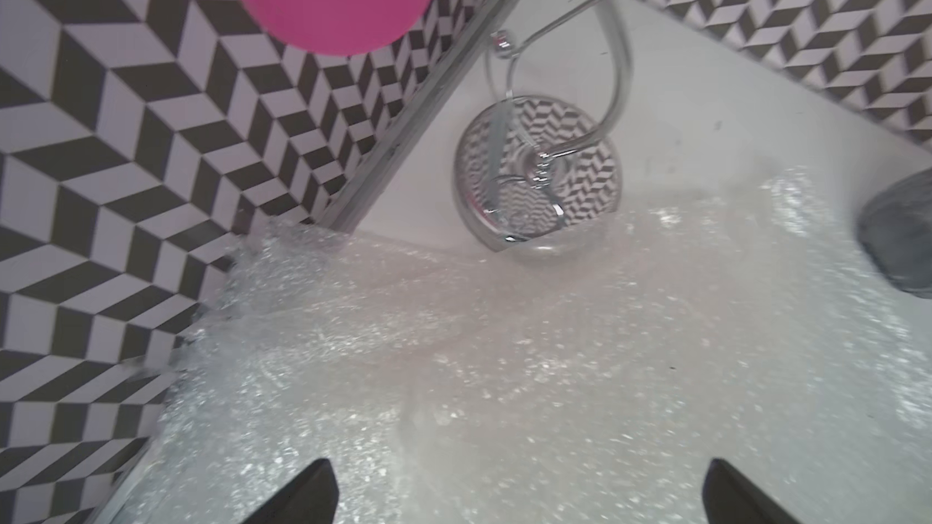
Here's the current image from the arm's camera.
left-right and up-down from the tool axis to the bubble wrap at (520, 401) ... 2.7 cm right; 12.7 cm down
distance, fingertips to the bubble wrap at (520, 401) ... 18.5 cm
